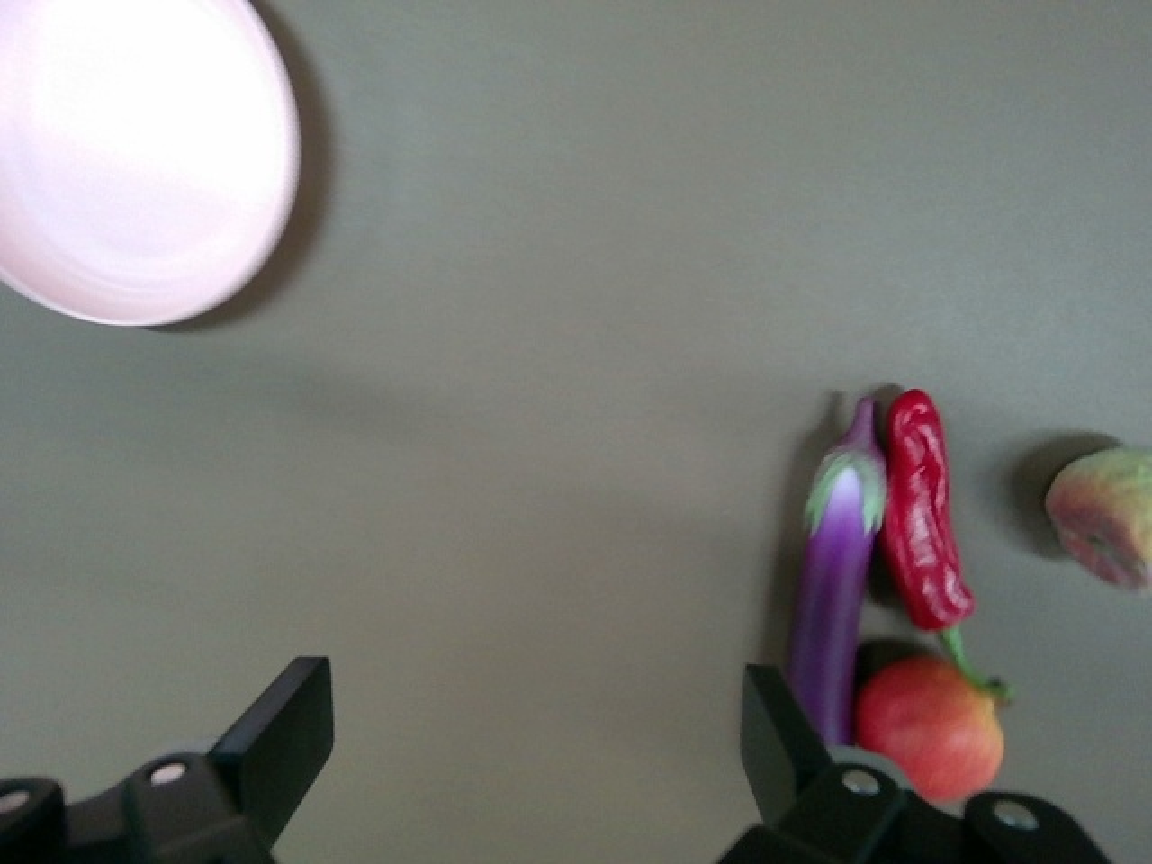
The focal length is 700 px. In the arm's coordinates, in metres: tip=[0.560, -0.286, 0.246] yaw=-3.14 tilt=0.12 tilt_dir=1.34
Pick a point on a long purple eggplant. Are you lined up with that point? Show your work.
Long purple eggplant: pixel (850, 486)
Going straight down, the gripper lands at: (575, 461)
Gap right in the picture ~ 0.146 m
Gap up in the picture ~ -0.007 m
Picture right, in the arm's axes = (cos(yaw), sin(yaw)) = (cos(-3.14), sin(-3.14)) = (-1.000, -0.002)
Picture up, in the arm's axes = (-sin(yaw), cos(yaw)) = (0.002, -1.000)
Move = gap right * picture right + gap up * picture up = 0.146 * (-1.000, -0.002) + (-0.007) * (0.002, -1.000) = (-0.146, 0.007) m
Target = tip + move = (0.560, -0.286) + (-0.146, 0.007) = (0.414, -0.279) m
Length of the move = sqrt((-0.146)**2 + 0.007**2) = 0.146 m
Lined up (within 0.02 m)? 0.146 >= 0.02, so no
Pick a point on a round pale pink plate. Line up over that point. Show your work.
Round pale pink plate: pixel (150, 130)
Going straight down, the gripper lands at: (575, 461)
Gap right in the picture ~ -0.223 m
Gap up in the picture ~ 0.184 m
Picture right, in the arm's axes = (cos(yaw), sin(yaw)) = (cos(-3.14), sin(-3.14)) = (-1.000, -0.002)
Picture up, in the arm's axes = (-sin(yaw), cos(yaw)) = (0.002, -1.000)
Move = gap right * picture right + gap up * picture up = -0.223 * (-1.000, -0.002) + 0.184 * (0.002, -1.000) = (0.223, -0.184) m
Target = tip + move = (0.560, -0.286) + (0.223, -0.184) = (0.783, -0.470) m
Length of the move = sqrt(0.223**2 + (-0.184)**2) = 0.289 m
Already lined up (within 0.02 m)? 0.289 >= 0.02, so no
